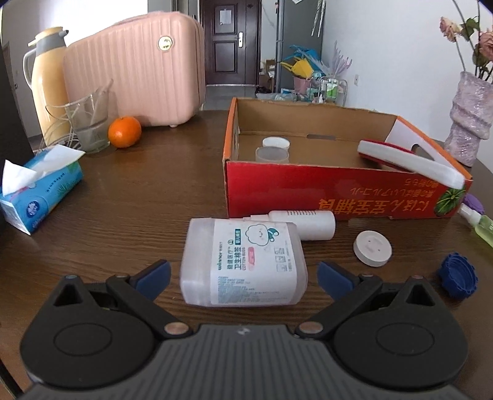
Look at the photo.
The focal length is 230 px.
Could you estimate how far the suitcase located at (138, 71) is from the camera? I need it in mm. About 344 mm.
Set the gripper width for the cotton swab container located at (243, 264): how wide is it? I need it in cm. About 8.2 cm.
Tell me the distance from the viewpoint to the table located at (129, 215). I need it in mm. About 242 mm.
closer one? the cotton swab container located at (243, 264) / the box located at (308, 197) The cotton swab container.
